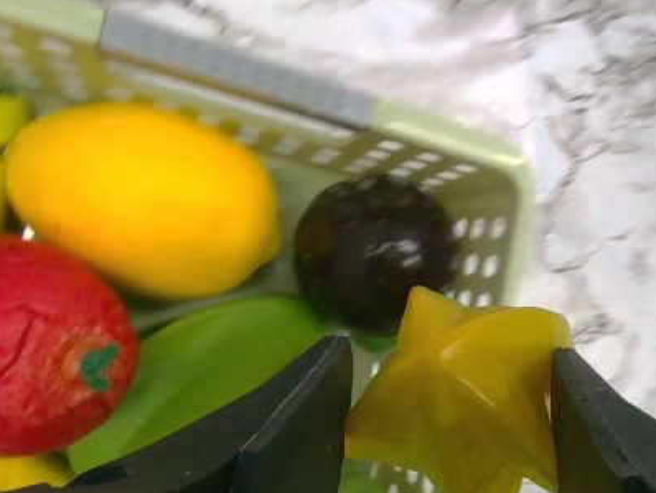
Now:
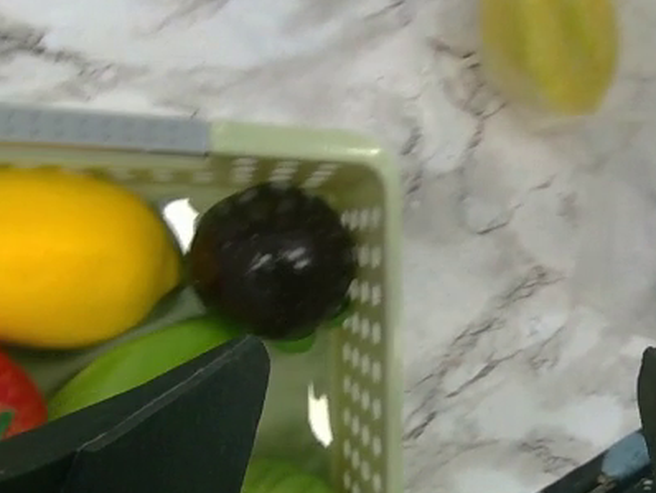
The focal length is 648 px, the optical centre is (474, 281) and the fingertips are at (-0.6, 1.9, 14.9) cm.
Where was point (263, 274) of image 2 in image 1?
[383, 261]
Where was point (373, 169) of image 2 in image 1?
[513, 179]
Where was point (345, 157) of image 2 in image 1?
[489, 161]
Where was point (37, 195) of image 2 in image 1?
[178, 135]
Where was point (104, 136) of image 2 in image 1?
[278, 87]
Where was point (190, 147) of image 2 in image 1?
[352, 117]
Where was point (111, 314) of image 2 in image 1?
[215, 272]
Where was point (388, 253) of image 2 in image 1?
[509, 263]
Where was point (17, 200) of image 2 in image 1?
[159, 136]
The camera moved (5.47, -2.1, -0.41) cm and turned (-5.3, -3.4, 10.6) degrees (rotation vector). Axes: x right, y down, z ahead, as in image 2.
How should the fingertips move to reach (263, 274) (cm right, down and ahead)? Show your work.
Match in image 1: (383, 261)
Lens distortion: small
Corrected for the turn = (383, 261) rotated by (5.3, 3.4, -10.6) degrees = (414, 215)
Disparity in x = 414 - 263 = 151 px
Pixels from centre = 414 - 474 = -60 px
Depth = (focal length · move right - pixels from centre · move ahead) / disparity = (648 · 5.47 - (-60) · (-0.41)) / 151 = (3544.56 - 24.6) / 151 = 3519.96 / 151 = 23.3 cm
Right of the camera = (x - centre x) · depth / focal length = (263 - 474) · 23.3 / 648 = -7.6 cm
Down from the camera = (y - centre y) · depth / focal length = (274 - 281) · 23.3 / 648 = -0.3 cm
Offset = (right, down, depth) - fingertips = (-7.6, -0.3, 23.3) - (-0.6, 1.9, 14.9) = (-7.0, -2.2, 8.4) cm
Between the fingers? no
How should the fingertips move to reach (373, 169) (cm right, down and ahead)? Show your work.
Match in image 1: (513, 179)
Lens distortion: small
Corrected for the turn = (513, 179) rotated by (5.3, 3.4, -10.6) degrees = (527, 107)
Disparity in x = 527 - 373 = 154 px
Pixels from centre = 527 - 474 = 53 px
Depth = (focal length · move right - pixels from centre · move ahead) / disparity = (648 · 5.47 - 53 · (-0.41)) / 154 = (3544.56 - (-21.73)) / 154 = 3566.29 / 154 = 23.2 cm
Right of the camera = (x - centre x) · depth / focal length = (373 - 474) · 23.2 / 648 = -3.6 cm
Down from the camera = (y - centre y) · depth / focal length = (169 - 281) · 23.2 / 648 = -4.0 cm
Offset = (right, down, depth) - fingertips = (-3.6, -4.0, 23.2) - (-0.6, 1.9, 14.9) = (-3.0, -5.9, 8.3) cm
Between the fingers? no
